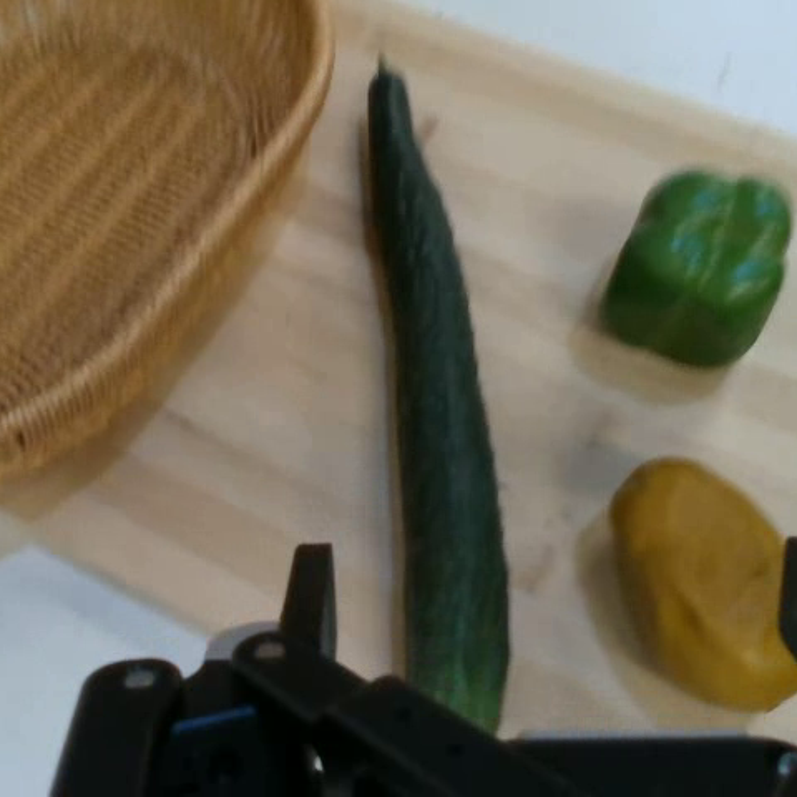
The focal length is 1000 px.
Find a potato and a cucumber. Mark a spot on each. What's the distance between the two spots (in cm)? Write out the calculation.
Potato: at (699, 555), depth ≈ 34.5 cm
Cucumber: at (455, 573), depth ≈ 35.4 cm
Difference across the image ≈ 8.3 cm
Depth difference = 35.4 − 34.5 = 0.9 cm
Distance = √(difference across the image² + depth difference²) = √(8.3² + 0.9²) = 8.3 cm
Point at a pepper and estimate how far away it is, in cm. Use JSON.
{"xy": [694, 281], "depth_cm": 37.7}
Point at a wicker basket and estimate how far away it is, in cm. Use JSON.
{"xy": [53, 165], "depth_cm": 49.5}
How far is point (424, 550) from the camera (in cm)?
36.4
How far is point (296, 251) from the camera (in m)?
0.475
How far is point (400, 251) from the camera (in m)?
0.436
